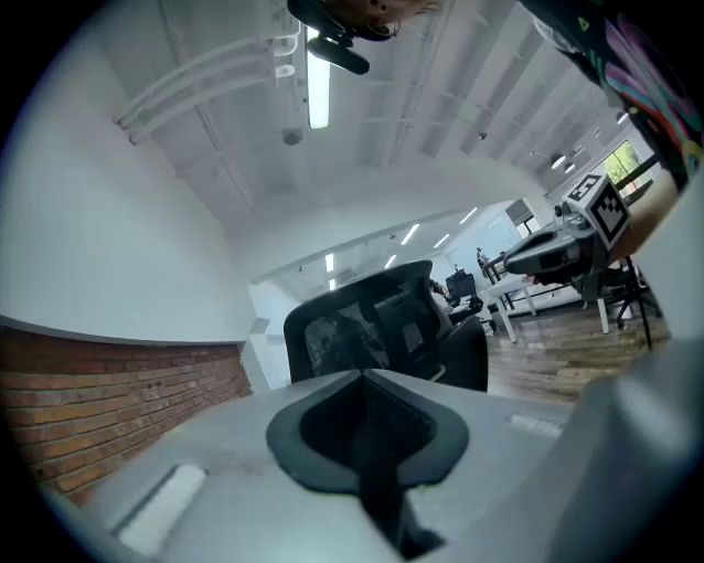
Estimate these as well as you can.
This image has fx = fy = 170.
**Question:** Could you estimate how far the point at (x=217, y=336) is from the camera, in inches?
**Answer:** Around 46.1 in

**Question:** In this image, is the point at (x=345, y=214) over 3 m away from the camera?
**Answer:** No

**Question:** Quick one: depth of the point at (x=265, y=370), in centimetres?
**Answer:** Around 157.2 cm

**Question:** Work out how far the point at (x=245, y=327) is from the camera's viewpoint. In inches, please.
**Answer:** Around 61.8 in

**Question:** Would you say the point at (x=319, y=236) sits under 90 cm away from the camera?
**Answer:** No

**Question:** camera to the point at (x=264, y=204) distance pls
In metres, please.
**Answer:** Around 2.018 m

